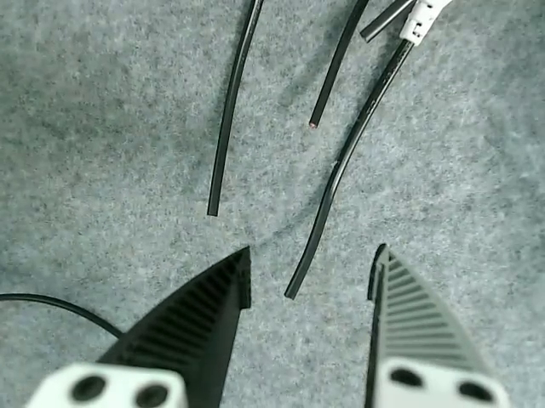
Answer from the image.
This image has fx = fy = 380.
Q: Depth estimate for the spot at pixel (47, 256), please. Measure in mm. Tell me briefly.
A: Roughly 207 millimeters.
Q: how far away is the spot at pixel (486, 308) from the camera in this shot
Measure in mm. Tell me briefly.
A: Roughly 203 millimeters.
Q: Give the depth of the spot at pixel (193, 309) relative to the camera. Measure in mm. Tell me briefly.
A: Estimated at 99 millimeters.
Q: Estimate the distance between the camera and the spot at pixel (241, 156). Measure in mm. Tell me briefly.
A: 184 millimeters or so.
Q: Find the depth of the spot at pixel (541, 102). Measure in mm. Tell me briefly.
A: Depth: 169 millimeters.
